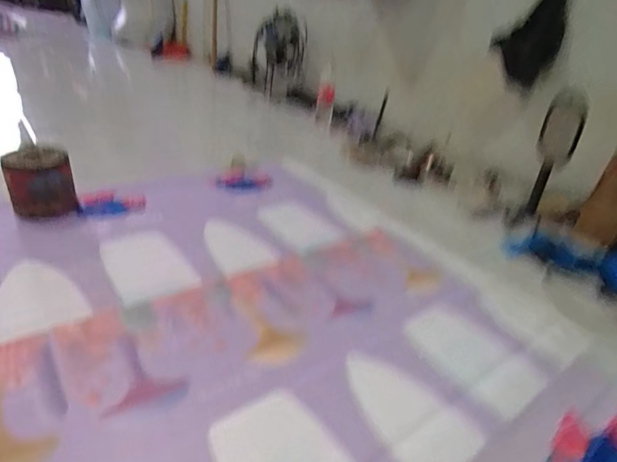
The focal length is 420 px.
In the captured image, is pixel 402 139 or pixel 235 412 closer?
pixel 235 412

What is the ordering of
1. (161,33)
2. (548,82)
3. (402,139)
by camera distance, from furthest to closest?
(161,33)
(402,139)
(548,82)

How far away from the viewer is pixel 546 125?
1.35 meters

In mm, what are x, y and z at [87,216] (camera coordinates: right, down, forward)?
(-577, -37, 1094)

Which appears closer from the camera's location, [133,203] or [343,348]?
[343,348]

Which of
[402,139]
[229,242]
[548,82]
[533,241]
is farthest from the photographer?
[402,139]

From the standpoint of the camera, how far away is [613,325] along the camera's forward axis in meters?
0.95

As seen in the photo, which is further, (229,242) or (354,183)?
(354,183)

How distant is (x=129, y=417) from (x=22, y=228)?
63.4cm

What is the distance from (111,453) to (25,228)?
66.8cm

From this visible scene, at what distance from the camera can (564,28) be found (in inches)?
55.29

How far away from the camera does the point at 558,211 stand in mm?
1415

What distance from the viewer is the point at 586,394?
0.76 m

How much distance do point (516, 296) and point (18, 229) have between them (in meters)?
1.20

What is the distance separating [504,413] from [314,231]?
723mm

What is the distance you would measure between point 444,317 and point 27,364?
78.2cm

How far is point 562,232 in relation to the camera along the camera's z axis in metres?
1.33

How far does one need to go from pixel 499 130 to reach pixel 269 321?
4.367ft

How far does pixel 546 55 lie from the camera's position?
1.48m

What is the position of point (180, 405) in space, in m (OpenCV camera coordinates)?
(-0.200, 0.273, 0.653)

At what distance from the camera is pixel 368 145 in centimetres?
196.0

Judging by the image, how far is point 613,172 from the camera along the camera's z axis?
1.25 metres

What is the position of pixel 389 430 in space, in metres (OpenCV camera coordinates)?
(0.128, 0.315, 0.660)
